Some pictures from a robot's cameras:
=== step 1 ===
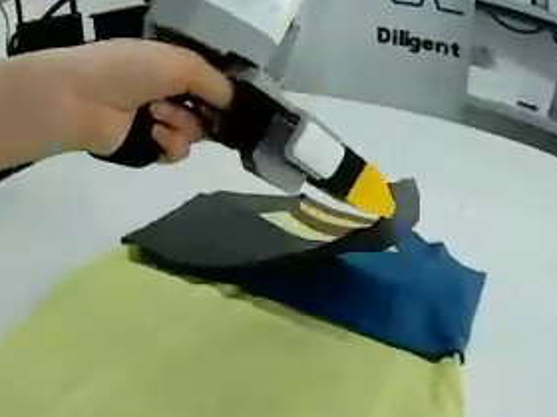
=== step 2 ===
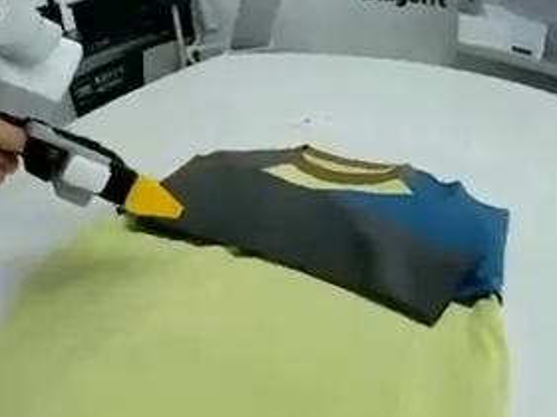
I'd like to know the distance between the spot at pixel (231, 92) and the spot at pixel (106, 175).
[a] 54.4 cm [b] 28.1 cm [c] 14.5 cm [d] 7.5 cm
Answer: [a] 54.4 cm
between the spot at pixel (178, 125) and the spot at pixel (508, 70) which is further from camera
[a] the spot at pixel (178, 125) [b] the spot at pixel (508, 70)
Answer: [b] the spot at pixel (508, 70)
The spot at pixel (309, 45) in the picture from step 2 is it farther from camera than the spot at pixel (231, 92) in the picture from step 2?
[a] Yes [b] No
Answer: [a] Yes
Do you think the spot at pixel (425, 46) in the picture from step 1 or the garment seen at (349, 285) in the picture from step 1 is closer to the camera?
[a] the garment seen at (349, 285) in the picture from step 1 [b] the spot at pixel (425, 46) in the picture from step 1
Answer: [a] the garment seen at (349, 285) in the picture from step 1
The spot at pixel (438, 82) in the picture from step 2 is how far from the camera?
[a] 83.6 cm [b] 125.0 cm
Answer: [a] 83.6 cm
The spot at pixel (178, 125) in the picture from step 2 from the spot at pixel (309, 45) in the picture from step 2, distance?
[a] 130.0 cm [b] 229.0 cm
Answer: [b] 229.0 cm
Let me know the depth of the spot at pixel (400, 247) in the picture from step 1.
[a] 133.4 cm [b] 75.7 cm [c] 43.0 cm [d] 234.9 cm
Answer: [c] 43.0 cm
